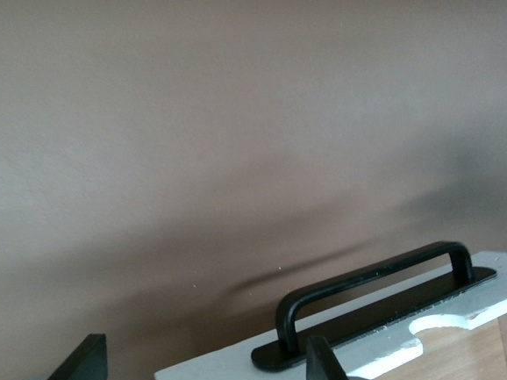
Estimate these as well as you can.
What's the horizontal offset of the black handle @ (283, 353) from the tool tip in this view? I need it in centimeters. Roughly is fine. Around 4 cm right.
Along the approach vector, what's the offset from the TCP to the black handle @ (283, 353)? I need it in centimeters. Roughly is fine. Something like 4 cm.
